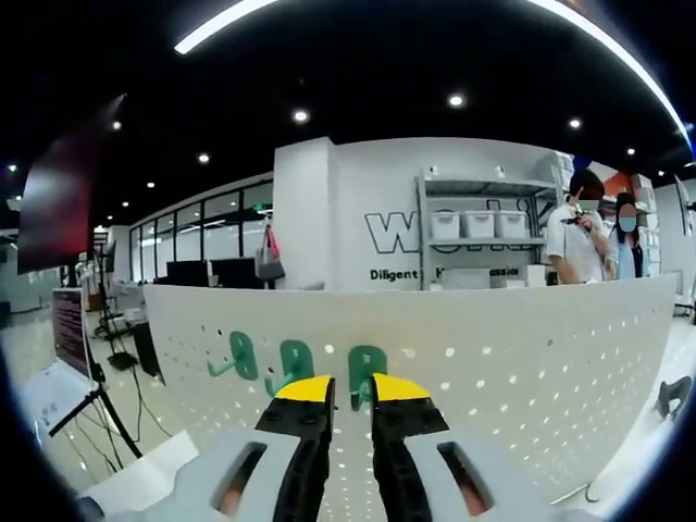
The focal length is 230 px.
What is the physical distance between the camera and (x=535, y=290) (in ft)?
0.36

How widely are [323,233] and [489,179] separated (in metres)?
1.77

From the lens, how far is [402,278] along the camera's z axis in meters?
2.53

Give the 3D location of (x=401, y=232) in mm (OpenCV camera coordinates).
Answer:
(557, -409, 2501)

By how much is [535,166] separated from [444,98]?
146.6 cm

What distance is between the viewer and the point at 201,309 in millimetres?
176

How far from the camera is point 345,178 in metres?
2.62

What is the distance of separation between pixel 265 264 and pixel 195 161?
2604 mm

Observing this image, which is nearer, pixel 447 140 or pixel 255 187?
pixel 447 140

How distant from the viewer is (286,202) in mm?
2489

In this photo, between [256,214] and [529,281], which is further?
[256,214]

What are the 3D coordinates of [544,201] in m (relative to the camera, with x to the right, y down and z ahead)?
(2.407, -0.841, 2.032)

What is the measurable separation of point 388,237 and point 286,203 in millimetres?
1227

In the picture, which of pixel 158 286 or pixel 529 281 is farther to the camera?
pixel 529 281

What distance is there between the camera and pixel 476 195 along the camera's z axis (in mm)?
2205

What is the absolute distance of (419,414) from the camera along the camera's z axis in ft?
0.23

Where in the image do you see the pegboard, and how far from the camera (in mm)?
(522, 348), 114 mm

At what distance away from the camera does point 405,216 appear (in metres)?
2.48
